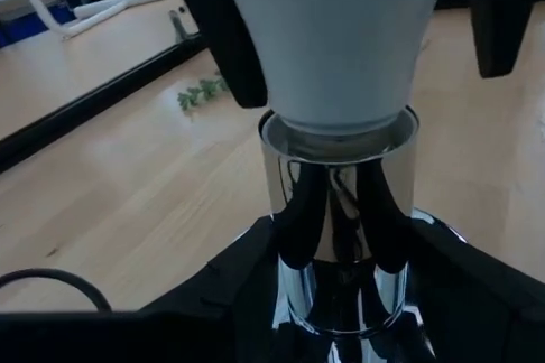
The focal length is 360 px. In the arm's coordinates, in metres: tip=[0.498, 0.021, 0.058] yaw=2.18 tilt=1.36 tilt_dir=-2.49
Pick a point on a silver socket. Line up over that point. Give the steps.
Silver socket: at (338, 223)
Where the gripper would land: (357, 329)
Gap right in the picture ≈ 0.000 m
Gap up in the picture ≈ -0.021 m, after correcting for the viewing angle (in raw pixels, the point is above the landing spot)
Picture right, in the arm's axes = (cos(yaw), sin(yaw)) = (cos(2.18), sin(2.18)) = (-0.572, 0.820)
Picture up, in the arm's axes = (-sin(yaw), cos(yaw)) = (-0.820, -0.572)
Move = gap right × picture right + gap up × picture up = 0.000 × (-0.572, 0.820) + (-0.021) × (-0.820, -0.572) = (0.017, 0.012) m
Target = tip + move = (0.498, 0.021) + (0.017, 0.012) = (0.515, 0.033) m
Length of the move = √(0.017² + 0.012²) = 0.021 m
Lined up before moving (within 0.02 m)? 0.021 ≥ 0.02, so no
